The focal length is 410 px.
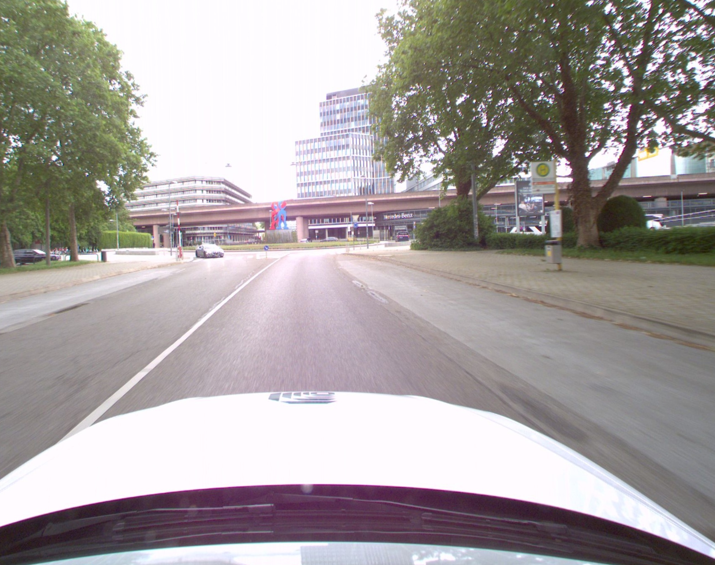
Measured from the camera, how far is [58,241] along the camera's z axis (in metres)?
57.6

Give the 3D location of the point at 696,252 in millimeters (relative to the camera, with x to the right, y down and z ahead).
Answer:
(12265, -1227, 17051)

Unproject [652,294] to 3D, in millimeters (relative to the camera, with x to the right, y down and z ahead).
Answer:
(5505, 157, 8782)

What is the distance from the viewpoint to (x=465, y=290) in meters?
11.6

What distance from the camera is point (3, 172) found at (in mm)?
19545

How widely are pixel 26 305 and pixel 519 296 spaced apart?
13.2m

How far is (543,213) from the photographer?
44.7 meters

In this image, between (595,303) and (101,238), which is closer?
(595,303)

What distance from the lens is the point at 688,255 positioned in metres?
16.5

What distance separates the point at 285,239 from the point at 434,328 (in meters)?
61.7

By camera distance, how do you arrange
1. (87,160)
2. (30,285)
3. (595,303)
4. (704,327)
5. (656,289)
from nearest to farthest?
(704,327) → (595,303) → (656,289) → (30,285) → (87,160)

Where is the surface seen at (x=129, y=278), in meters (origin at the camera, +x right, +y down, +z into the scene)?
(-11.30, -0.14, 18.67)

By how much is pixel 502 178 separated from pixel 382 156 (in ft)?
31.9

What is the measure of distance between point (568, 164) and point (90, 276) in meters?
23.7

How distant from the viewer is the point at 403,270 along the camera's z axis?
1811 cm

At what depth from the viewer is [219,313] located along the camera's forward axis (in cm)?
828

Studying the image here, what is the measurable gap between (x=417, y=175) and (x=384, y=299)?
30679mm

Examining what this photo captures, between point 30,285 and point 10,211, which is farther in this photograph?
point 10,211

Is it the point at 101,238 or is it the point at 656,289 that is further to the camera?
the point at 101,238

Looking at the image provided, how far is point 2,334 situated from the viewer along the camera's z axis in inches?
280

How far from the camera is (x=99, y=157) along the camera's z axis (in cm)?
2404

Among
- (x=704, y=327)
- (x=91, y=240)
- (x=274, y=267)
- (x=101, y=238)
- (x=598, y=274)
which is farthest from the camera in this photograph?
(x=101, y=238)

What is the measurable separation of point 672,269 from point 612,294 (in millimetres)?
5611
